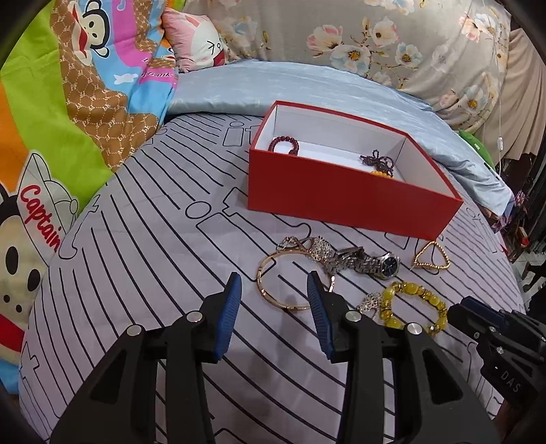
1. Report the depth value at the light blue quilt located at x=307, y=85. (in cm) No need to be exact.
Approximately 55 centimeters.
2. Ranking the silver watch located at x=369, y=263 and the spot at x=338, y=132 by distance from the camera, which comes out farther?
That's the spot at x=338, y=132.
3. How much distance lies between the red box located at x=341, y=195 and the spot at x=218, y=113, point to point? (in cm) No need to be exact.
Roughly 34 centimeters.
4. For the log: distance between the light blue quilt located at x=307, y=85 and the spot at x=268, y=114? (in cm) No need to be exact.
approx 43 centimeters
